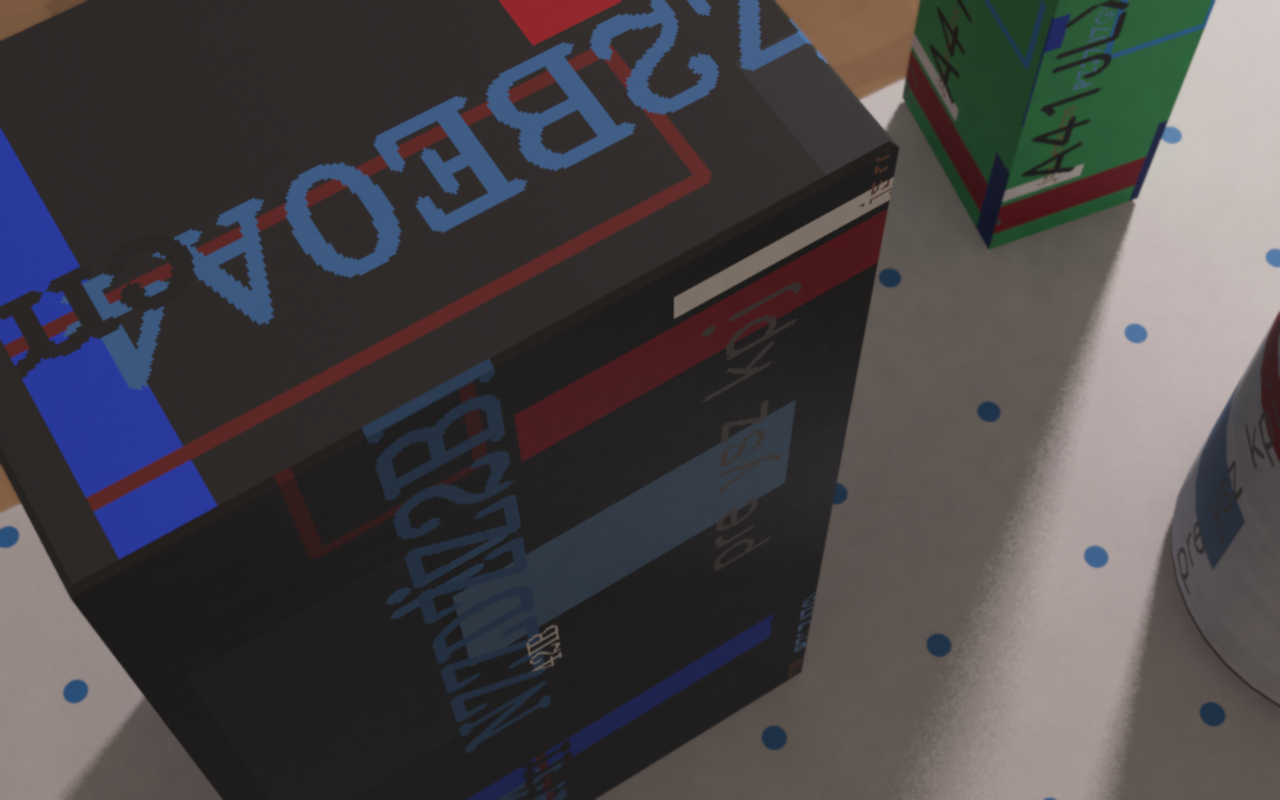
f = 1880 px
Estimate the distance between the camera and the spot at (552, 175). Round it. Estimated at 19 centimeters.
From the camera, how far is the spot at (301, 436)? Round it. Roughly 18 centimeters.
Which of the spot at (371, 777) and the spot at (196, 287) is at the greater distance from the camera? The spot at (371, 777) is the farther one.
